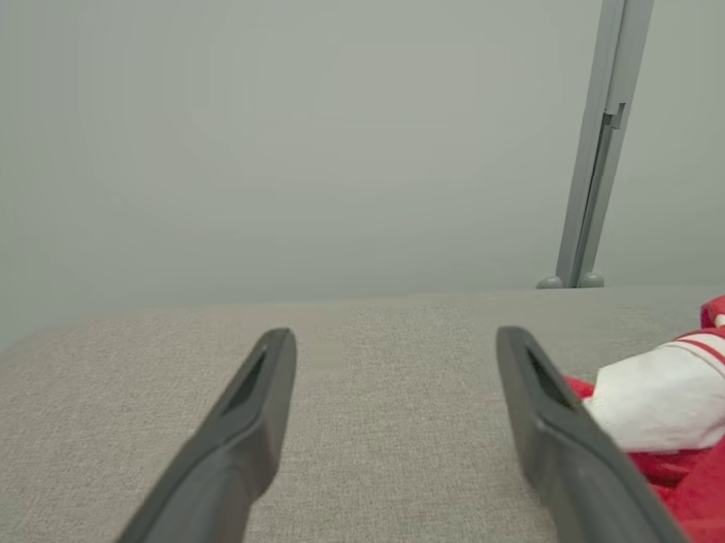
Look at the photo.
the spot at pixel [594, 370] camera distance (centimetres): 35
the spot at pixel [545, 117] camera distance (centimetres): 69
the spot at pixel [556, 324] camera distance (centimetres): 42
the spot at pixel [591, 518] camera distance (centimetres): 6
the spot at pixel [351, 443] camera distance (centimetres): 30
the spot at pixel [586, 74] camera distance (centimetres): 67
